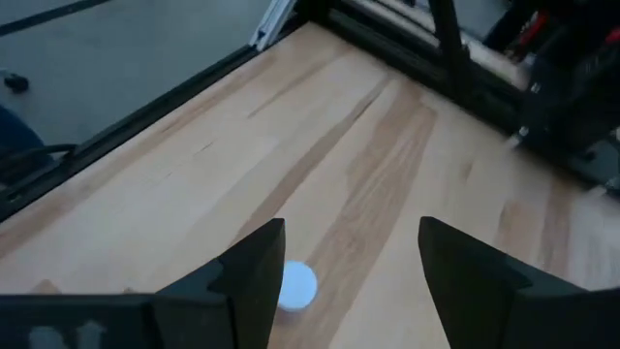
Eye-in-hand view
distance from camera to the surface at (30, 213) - 223 mm.
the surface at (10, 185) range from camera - 220 mm.
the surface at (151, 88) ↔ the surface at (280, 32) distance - 1097 mm.
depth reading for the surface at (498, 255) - 75 mm.
